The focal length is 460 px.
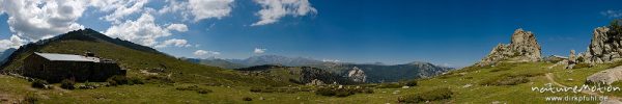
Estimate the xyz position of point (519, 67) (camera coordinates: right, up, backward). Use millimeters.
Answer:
(35486, -2554, -78375)

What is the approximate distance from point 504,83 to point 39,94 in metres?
37.2

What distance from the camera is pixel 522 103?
2670 centimetres

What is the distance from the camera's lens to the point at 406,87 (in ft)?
161

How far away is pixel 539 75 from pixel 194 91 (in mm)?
34964

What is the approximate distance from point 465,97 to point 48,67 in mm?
55215

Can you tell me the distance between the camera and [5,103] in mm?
30172

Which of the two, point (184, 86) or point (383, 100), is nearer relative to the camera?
point (383, 100)

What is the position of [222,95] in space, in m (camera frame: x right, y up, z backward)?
(-8.72, -4.23, -45.41)

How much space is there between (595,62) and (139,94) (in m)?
54.5

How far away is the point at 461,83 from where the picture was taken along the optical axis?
50.3 m

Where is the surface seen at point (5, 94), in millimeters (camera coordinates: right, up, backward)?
(-22168, -3049, -33500)

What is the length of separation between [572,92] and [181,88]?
3676 cm

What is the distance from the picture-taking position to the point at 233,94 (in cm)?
4734

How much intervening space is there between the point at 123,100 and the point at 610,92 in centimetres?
3337

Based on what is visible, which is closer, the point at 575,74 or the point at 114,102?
the point at 114,102

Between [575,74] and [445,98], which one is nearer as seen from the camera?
[445,98]

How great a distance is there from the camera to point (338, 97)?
1690 inches

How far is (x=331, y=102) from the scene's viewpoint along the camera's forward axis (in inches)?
1537

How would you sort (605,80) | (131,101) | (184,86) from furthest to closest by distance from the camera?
1. (184,86)
2. (131,101)
3. (605,80)

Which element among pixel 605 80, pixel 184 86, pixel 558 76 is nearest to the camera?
pixel 605 80

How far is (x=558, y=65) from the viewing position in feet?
226

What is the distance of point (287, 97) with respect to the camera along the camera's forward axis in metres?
44.2
